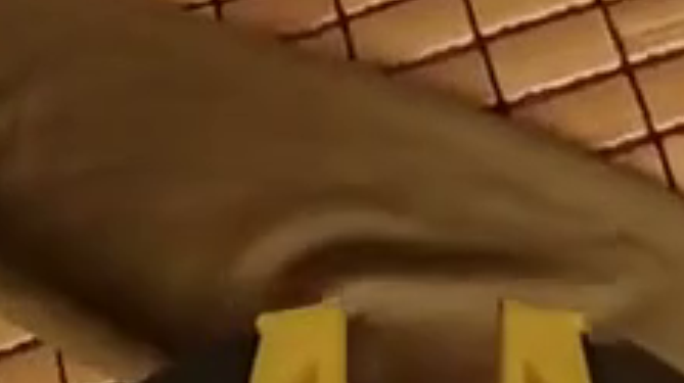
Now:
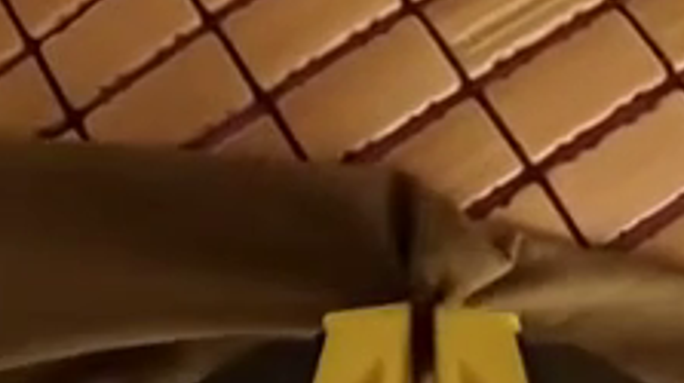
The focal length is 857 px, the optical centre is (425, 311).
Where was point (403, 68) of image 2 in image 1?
[583, 43]
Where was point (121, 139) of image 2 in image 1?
[372, 45]
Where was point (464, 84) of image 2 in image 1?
[623, 64]
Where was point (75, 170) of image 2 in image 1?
[331, 68]
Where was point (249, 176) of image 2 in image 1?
[450, 98]
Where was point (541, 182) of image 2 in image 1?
[657, 145]
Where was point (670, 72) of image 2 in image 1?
out of view
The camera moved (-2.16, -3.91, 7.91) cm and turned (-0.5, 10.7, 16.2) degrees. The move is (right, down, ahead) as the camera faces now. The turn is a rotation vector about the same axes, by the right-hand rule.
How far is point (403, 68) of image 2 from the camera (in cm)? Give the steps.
Same point in image 1: (583, 43)
Lens distortion: too large to triangulate
Estimated depth: about 21.2 cm
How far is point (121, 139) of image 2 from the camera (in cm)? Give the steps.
Same point in image 1: (372, 45)
Lens distortion: too large to triangulate
Estimated depth: about 21.1 cm
